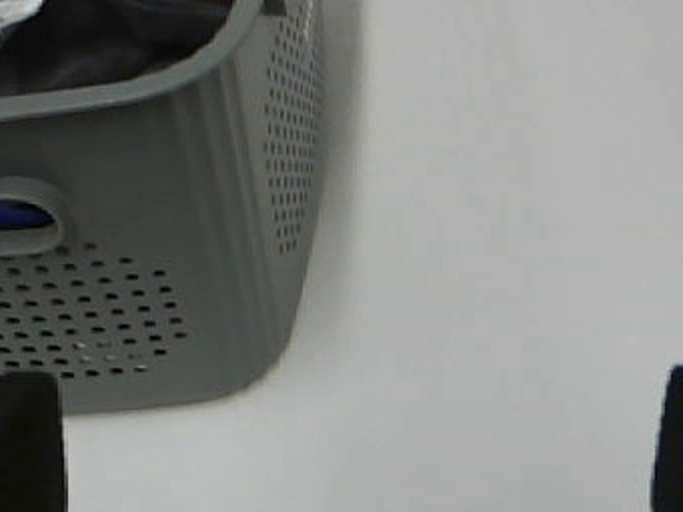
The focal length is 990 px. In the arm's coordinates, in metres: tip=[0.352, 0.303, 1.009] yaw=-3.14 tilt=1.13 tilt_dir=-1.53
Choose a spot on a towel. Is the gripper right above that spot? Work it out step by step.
Towel: pixel (61, 23)
Going straight down, the gripper lands: below the image
Gap right in the image ≈ -0.150 m
Gap up in the image ≈ 0.322 m
Image right, in the arm's axes = (cos(yaw), sin(yaw)) = (cos(-3.14), sin(-3.14)) = (-1.000, -0.002)
Image up, in the arm's axes = (-sin(yaw), cos(yaw)) = (0.002, -1.000)
Move = gap right × image right + gap up × image up = -0.150 × (-1.000, -0.002) + 0.322 × (0.002, -1.000) = (0.151, -0.322) m
Goal = tip + move = (0.352, 0.303) + (0.151, -0.322) = (0.503, -0.019) m
Distance to move = √(0.151² + (-0.322)²) = 0.356 m
Lined up (within 0.02 m)? 0.356 ≥ 0.02, so no
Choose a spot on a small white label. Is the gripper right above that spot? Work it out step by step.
Small white label: pixel (17, 15)
Going straight down, the gripper lands: below the image
Gap right in the image ≈ -0.166 m
Gap up in the image ≈ 0.311 m
Image right, in the arm's axes = (cos(yaw), sin(yaw)) = (cos(-3.14), sin(-3.14)) = (-1.000, -0.002)
Image up, in the arm's axes = (-sin(yaw), cos(yaw)) = (0.002, -1.000)
Move = gap right × image right + gap up × image up = -0.166 × (-1.000, -0.002) + 0.311 × (0.002, -1.000) = (0.167, -0.311) m
Goal = tip + move = (0.352, 0.303) + (0.167, -0.311) = (0.519, -0.008) m
Distance to move = √(0.167² + (-0.311)²) = 0.353 m
Lined up (within 0.02 m)? 0.353 ≥ 0.02, so no
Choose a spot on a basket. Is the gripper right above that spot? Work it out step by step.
Basket: pixel (25, 285)
Going straight down, the gripper lands: below the image
Gap right in the image ≈ -0.135 m
Gap up in the image ≈ 0.168 m
Image right, in the arm's axes = (cos(yaw), sin(yaw)) = (cos(-3.14), sin(-3.14)) = (-1.000, -0.002)
Image up, in the arm's axes = (-sin(yaw), cos(yaw)) = (0.002, -1.000)
Move = gap right × image right + gap up × image up = -0.135 × (-1.000, -0.002) + 0.168 × (0.002, -1.000) = (0.135, -0.168) m
Goal = tip + move = (0.352, 0.303) + (0.135, -0.168) = (0.487, 0.135) m
Distance to move = √(0.135² + (-0.168)²) = 0.216 m
Lined up (within 0.02 m)? 0.216 ≥ 0.02, so no
